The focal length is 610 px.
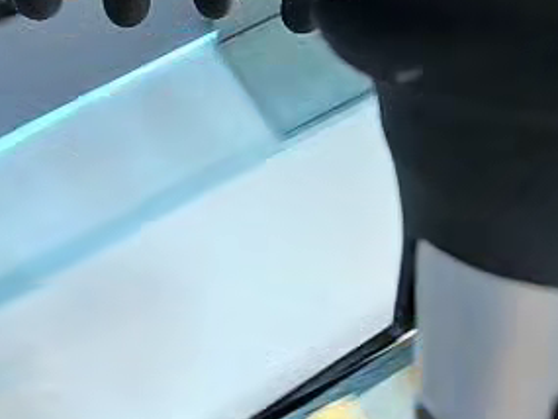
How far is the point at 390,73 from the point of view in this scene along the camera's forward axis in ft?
0.212

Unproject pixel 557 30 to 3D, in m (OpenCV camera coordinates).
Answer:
(0.023, -0.015, 0.057)

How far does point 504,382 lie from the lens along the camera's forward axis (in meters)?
0.082

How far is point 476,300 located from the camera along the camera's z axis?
0.251ft

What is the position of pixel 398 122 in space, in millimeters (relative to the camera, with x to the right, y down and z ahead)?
(12, -9, 69)

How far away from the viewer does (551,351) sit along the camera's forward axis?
77 millimetres

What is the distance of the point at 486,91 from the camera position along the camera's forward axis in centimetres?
6.0

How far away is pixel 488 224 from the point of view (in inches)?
2.76

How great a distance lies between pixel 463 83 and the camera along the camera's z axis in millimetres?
61

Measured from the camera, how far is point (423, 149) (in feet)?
0.226

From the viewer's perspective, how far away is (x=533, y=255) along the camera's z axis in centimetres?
7.0

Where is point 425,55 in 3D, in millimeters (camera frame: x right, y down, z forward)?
(14, -15, 61)
